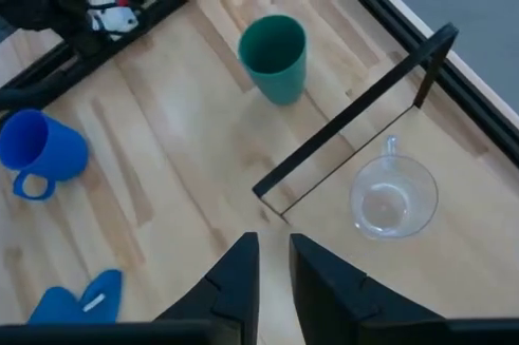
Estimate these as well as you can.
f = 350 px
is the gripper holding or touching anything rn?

Nothing, it's empty.

Lateral offset direction of the spot at (504,263) relative to the TCP: left or right?

Right.

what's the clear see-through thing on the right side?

It's a clear cup with a small handle.

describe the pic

A wrist view over a wooden tabletop with a blue mug, a green cup and a clear cup around a thin black divider, plus a blue object at lower left and black gripper fingers at the bottom.

